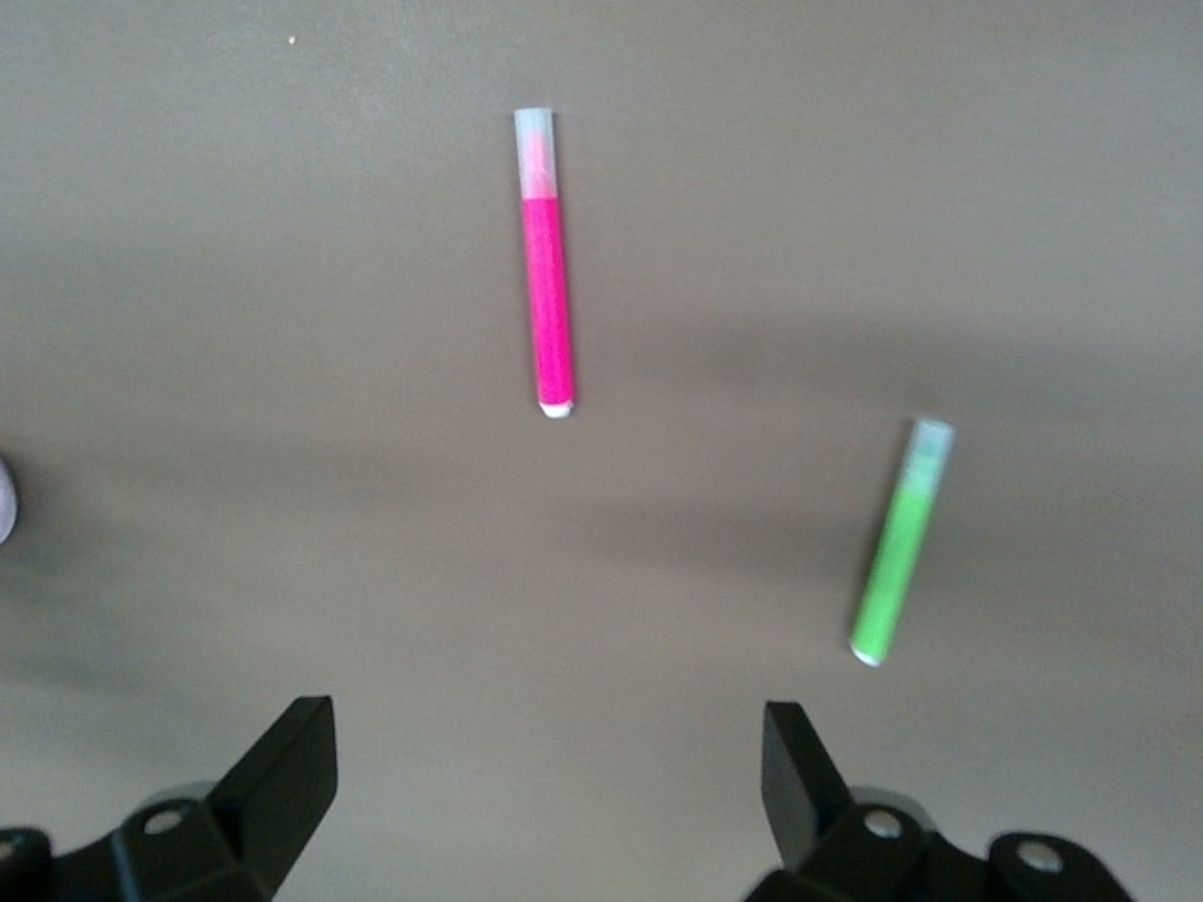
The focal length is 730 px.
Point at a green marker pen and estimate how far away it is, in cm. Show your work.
Pixel: (899, 544)
Opposite edges: (864, 662), (936, 422)
Span in pixels = √((936 - 864)² + (662 - 422)²) = 251 px
Physical span ≈ 13.1 cm
Distance = focal length · physical span / span in pixels = 730 · 13.1 / 251 = 38.1 cm
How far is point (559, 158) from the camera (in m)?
0.31
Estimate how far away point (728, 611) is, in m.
0.39
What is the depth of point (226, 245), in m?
0.33
